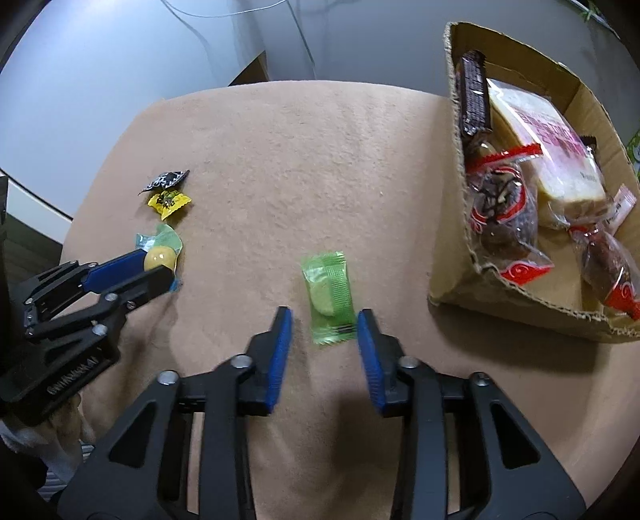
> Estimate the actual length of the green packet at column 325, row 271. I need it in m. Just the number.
0.044
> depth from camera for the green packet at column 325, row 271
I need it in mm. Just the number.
119
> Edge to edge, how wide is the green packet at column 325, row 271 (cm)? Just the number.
1.9
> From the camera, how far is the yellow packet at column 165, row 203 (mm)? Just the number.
151
